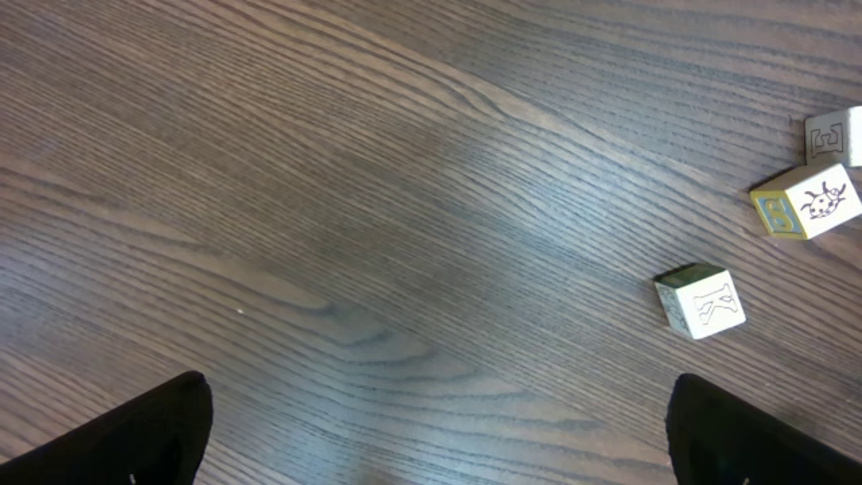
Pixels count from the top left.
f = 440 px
displacement to the pale block at (x=833, y=128), fingertip origin, gripper axes
A. right by 0.21 m; down by 0.03 m; forward by 0.16 m
B. left by 0.21 m; up by 0.03 m; forward by 0.16 m
C. right by 0.21 m; up by 0.03 m; forward by 0.16 m
D. left by 0.21 m; down by 0.03 m; forward by 0.16 m
-> C.
